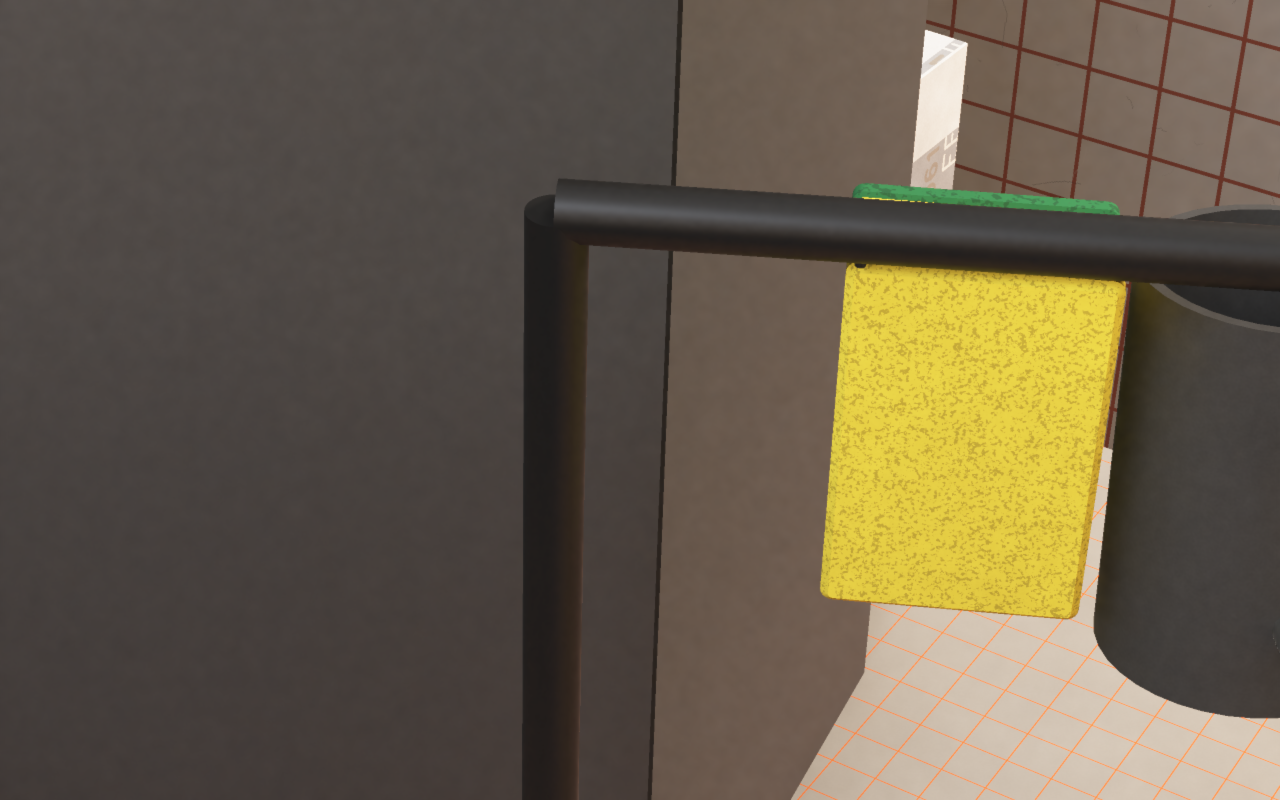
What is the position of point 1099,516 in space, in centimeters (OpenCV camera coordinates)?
(21.7, 5.5, 128.5)

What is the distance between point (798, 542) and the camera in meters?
1.024

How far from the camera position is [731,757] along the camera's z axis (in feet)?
3.318

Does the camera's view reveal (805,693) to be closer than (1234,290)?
No

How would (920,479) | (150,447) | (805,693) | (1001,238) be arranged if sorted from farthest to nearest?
(805,693) → (150,447) → (920,479) → (1001,238)

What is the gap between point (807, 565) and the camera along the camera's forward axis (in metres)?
1.046

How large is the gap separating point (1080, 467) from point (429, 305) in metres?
0.217

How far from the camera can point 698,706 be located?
3.125 ft

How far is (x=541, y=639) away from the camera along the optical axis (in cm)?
68.5

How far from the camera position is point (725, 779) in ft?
3.317

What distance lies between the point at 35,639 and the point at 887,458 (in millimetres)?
295

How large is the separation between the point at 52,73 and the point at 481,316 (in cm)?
14.5

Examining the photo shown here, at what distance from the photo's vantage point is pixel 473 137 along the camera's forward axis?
0.754 meters

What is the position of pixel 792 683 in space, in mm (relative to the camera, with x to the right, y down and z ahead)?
(60, 111, 1070)

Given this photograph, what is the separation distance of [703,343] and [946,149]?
0.457 m

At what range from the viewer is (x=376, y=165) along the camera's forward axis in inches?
29.59

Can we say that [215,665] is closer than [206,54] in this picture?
No
